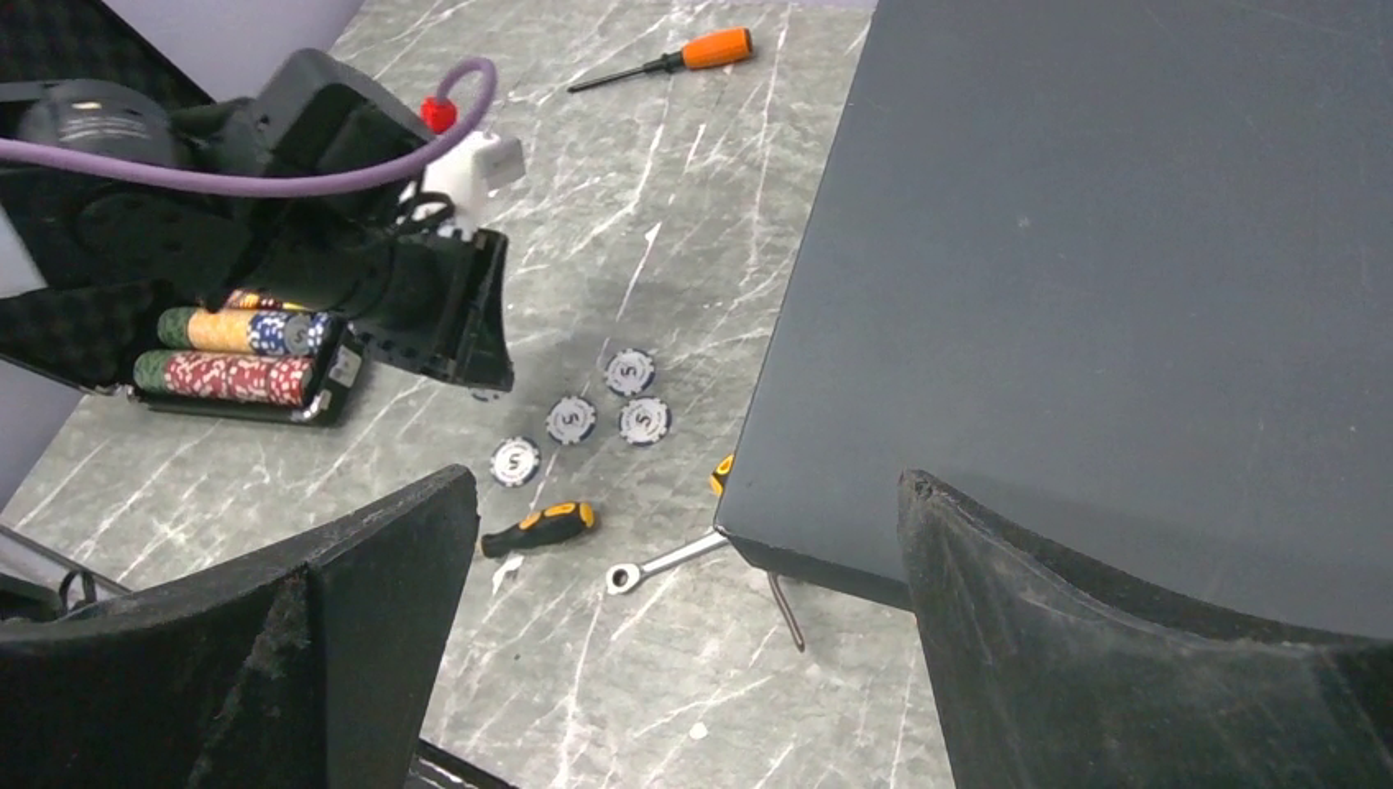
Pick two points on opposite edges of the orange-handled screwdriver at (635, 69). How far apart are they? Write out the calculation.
Real size ≈ 18.7 cm
Edges: (570, 86), (751, 40)
Apparent size = √((751 − 570)² + (86 − 40)²) = 187 px
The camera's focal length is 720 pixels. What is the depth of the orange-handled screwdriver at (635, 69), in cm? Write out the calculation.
Distance = focal length × real size ÷ apparent size = 720 × 18.7 ÷ 187 = 72.0 cm
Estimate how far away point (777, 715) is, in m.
0.434
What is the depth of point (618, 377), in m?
0.557
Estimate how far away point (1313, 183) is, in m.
0.171
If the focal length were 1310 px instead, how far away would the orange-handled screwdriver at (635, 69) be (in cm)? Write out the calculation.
Distance = focal length × real size ÷ apparent size = 1310 × 18.7 ÷ 187 = 131.0 cm
